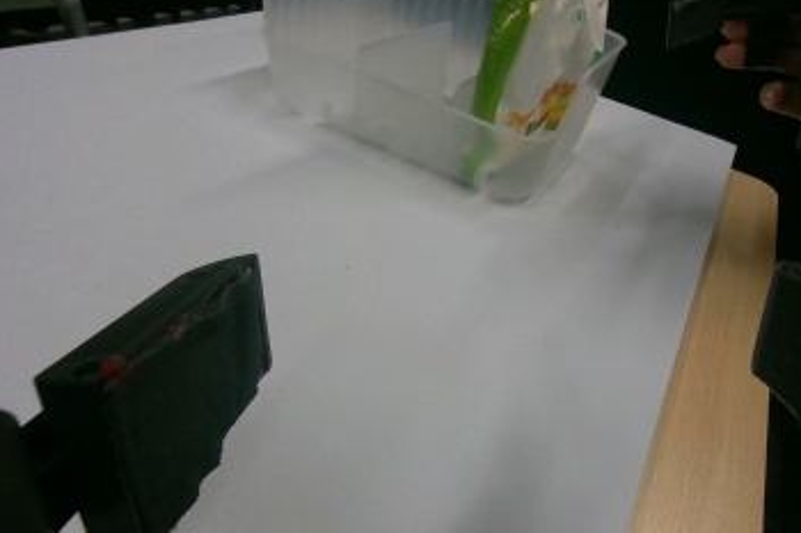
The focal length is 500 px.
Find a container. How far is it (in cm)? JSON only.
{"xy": [374, 44], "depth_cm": 33.5}
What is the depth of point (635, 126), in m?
0.480
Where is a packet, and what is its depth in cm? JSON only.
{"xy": [548, 33], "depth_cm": 29.5}
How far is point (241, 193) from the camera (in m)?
0.285
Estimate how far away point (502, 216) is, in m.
0.317
